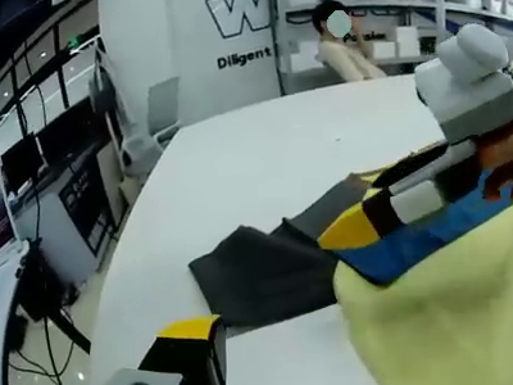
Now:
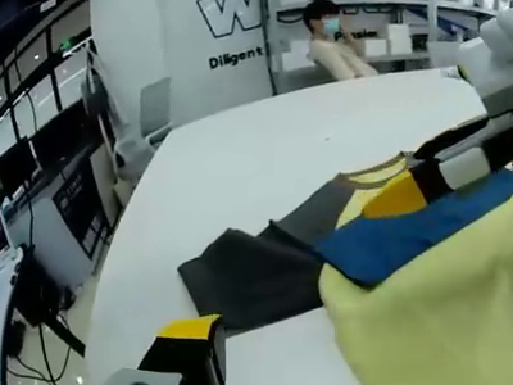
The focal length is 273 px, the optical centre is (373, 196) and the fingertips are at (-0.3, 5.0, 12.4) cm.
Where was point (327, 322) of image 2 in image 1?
[341, 319]
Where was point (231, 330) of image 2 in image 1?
[243, 327]
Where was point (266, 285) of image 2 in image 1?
[279, 282]
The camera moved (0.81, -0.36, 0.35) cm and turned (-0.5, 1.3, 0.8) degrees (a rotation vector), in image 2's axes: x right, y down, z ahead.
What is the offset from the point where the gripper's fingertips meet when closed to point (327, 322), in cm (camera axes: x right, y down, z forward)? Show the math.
In image 1: (341, 319)
Lens distortion: large, but it has little effect on this depth
Without the rotation = (341, 319) rotated by (0.5, -1.3, -0.8) degrees = (337, 317)
Disparity in x = 337 - 327 = 10 px
Pixels from centre = 337 - 373 = -36 px
Depth = (focal length * move right - pixels from centre * move ahead) / disparity = (273 * 0.81 - (-36) * 0.35) / 10 = (221.13 - (-12.6)) / 10 = 233.73 / 10 = 23.4 cm
Right of the camera ≈ -4.3 cm
Down from the camera ≈ 11.8 cm
From the fingertips = (right, down, depth) - fingertips = (-4.3, 11.8, 23.4) - (-0.3, 5.0, 12.4) = (-4.0, 6.8, 11.0) cm
If I closed now, would that point be between the fingertips? no
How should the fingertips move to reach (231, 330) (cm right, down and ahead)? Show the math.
In image 1: (243, 327)
Lens distortion: too large to triangulate
Depth by eye ≈ 21.3 cm
Right of the camera ≈ -13.6 cm
Down from the camera ≈ 12.8 cm
From the fingertips = (right, down, depth) - fingertips = (-13.6, 12.8, 21.3) - (-0.3, 5.0, 12.4) = (-13.3, 7.8, 8.9) cm
If I closed now, would that point be between the fingertips? no
